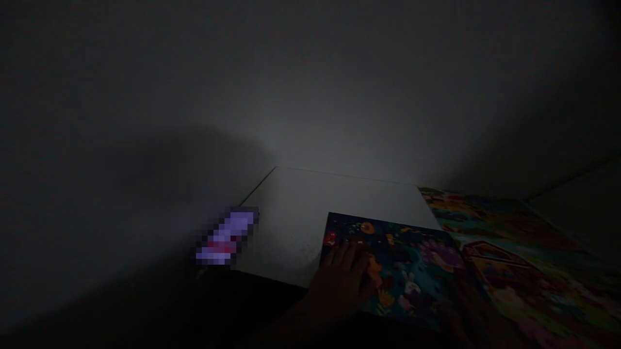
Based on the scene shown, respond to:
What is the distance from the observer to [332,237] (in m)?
0.369

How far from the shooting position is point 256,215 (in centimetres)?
41.8

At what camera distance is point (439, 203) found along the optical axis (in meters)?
0.498

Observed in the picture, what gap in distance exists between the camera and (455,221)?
43.3 cm

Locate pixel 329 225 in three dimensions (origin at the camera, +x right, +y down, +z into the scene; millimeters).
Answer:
(57, 178, 399)

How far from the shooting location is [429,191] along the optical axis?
558mm

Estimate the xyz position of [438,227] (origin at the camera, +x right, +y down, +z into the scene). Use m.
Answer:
(0.356, 0.190, 0.412)

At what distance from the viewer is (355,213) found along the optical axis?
0.440m

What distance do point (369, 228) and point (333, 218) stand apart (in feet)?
0.318

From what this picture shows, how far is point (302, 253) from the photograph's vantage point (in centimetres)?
33.6

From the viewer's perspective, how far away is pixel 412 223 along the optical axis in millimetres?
418

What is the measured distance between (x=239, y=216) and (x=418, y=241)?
0.453m

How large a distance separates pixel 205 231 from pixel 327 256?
32.7 centimetres

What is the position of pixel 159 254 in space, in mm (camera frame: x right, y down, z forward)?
(-465, 329, 472)

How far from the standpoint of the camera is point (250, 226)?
1.319 feet
